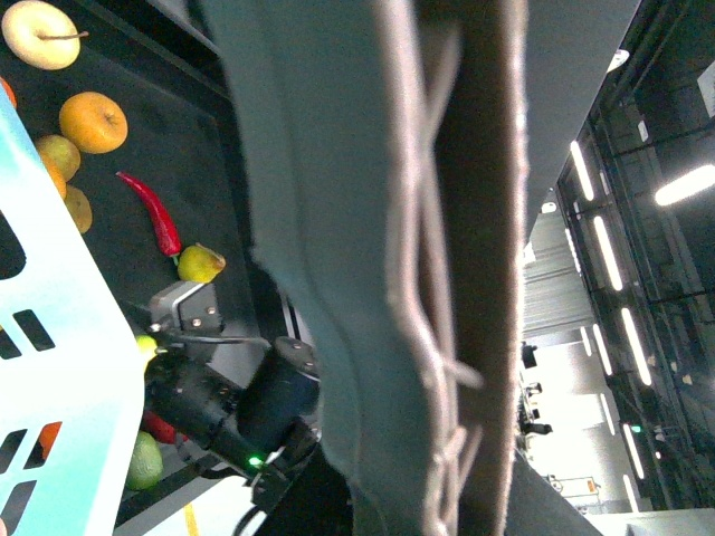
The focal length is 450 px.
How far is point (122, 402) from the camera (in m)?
0.23
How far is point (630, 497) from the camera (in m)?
0.06
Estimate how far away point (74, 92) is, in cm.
64.1
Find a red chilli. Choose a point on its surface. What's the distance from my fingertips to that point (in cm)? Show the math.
Where the fingertips would meet: at (395, 367), depth ≈ 10.2 cm
Red chilli: at (164, 229), depth ≈ 71.7 cm
Ahead = object depth - fingertip depth = 71.7 - 10.2 = 61.5 cm
Right of the fingertips ≈ -31.9 cm
Down from the fingertips ≈ -9.3 cm
Distance = √(ahead² + right² + down²) = √(61.5² + (-31.9)² + (-9.3)²) = 69.9 cm
